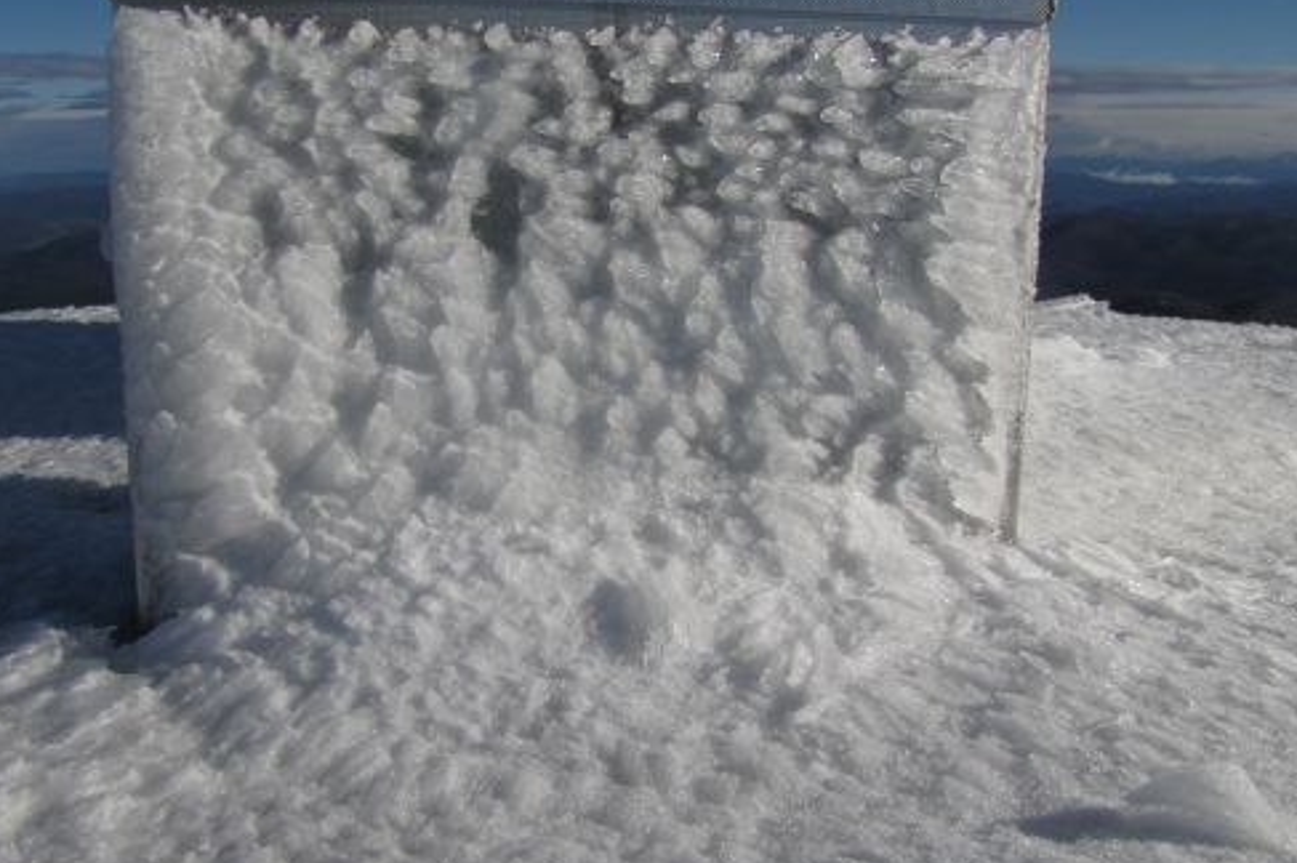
**Question:** Guess how far the snow mound located at (1178, 813) is from the lens. (in m) Round it. Just the number.
**Answer:** 2.0

**Question:** Distance from the snow mound located at (1178, 813) to point (371, 177)? (in m) Round it. Just the number.
**Answer:** 1.1

**Question:** How far apart are point (898, 177) and point (350, 576) in real space, point to point? (in m) Round it. Just the number.
**Answer:** 0.8

**Question:** Give me the range from the camera to point (371, 177). (in m) Round it. Just the number.
**Answer:** 2.5

**Question:** So is point (339, 89) further from the camera than 2 metres, would you say? (Y/N)
**Answer:** Y

**Question:** Checking: how far is point (350, 576) from my camera right now? (in m) Round it. Just the number.
**Answer:** 2.3

